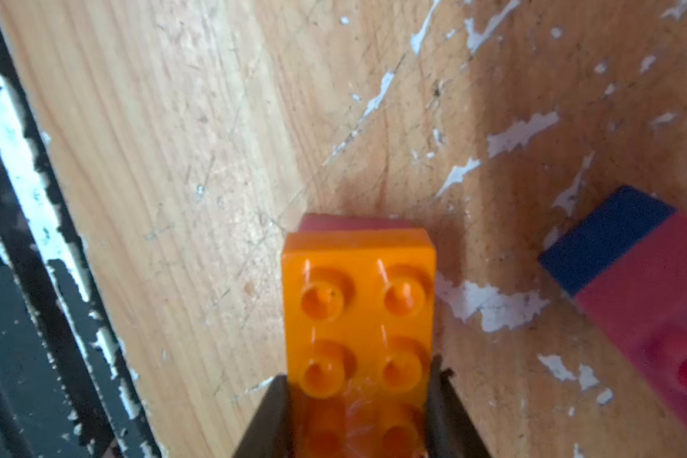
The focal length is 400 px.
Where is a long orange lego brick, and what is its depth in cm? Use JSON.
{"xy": [360, 314], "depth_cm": 8.2}
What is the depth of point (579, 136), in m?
0.11
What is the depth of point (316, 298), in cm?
8.2
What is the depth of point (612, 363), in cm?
12.4
